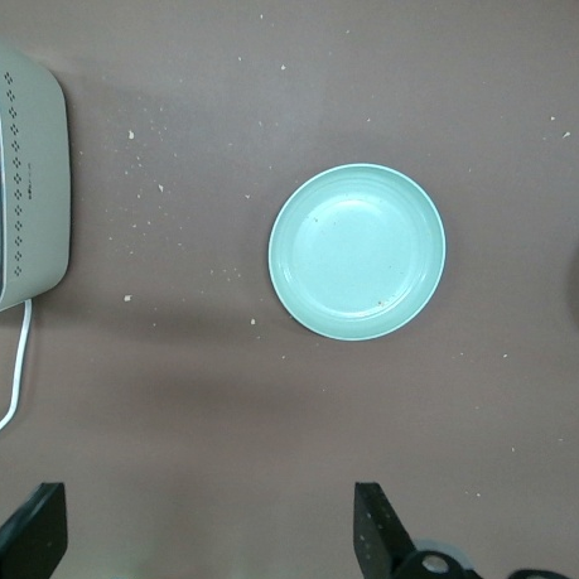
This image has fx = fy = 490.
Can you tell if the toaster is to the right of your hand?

no

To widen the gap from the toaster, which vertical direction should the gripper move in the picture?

down

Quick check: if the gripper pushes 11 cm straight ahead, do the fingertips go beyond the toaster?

no

